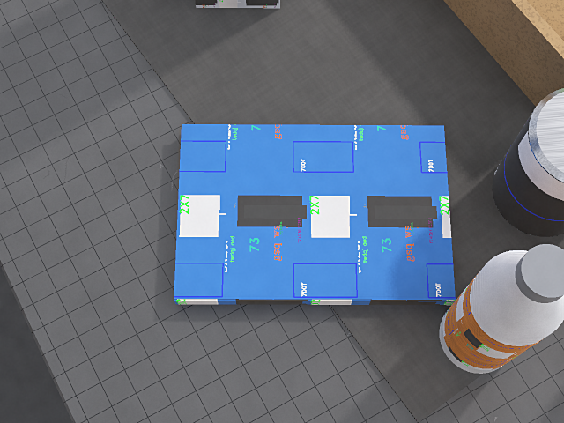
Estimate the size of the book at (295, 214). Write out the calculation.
True span ≈ 20.3 cm
Edges: (178, 214), (449, 214)
Apparent span = 449 − 178 = 271 px
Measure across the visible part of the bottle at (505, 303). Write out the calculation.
True span ≈ 5.5 cm
Edges: (482, 268), (533, 345)
Apparent span = √((533 − 482)² + (345 − 268)²) = 92 px
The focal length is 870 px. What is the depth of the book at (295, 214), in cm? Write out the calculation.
Depth = focal length × true span / apparent span = 870 × 20.3 / 271 = 65.2 cm
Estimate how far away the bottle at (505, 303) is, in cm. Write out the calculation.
Depth = focal length × true span / apparent span = 870 × 5.5 / 92 = 52.0 cm
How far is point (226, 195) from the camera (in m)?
0.658
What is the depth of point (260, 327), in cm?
64.1
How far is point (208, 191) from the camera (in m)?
0.659
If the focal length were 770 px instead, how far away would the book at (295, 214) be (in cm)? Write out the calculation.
Depth = focal length × true span / apparent span = 770 × 20.3 / 271 = 57.7 cm
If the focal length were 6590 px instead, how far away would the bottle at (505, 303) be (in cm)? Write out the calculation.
Depth = focal length × true span / apparent span = 6590 × 5.5 / 92 = 394.0 cm
